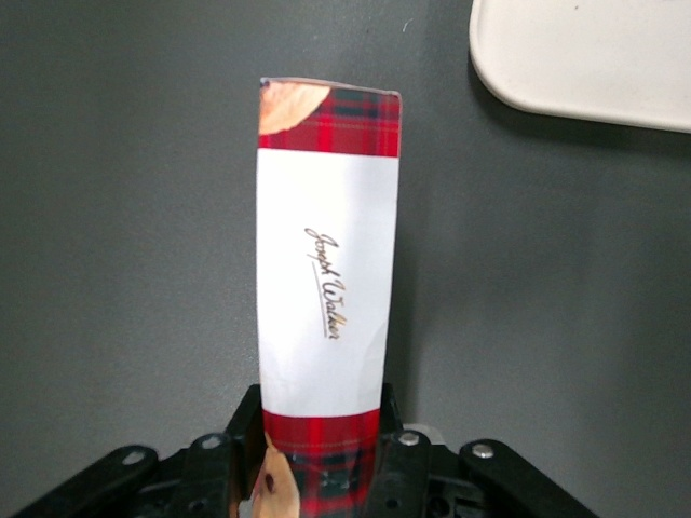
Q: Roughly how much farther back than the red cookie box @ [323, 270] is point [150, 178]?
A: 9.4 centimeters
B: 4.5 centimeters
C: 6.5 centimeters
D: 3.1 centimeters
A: A
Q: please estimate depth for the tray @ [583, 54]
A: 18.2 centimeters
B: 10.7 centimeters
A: A
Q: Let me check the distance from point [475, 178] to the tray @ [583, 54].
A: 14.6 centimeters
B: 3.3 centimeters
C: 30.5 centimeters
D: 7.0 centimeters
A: D
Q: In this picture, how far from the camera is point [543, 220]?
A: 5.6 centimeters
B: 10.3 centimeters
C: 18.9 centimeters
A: C
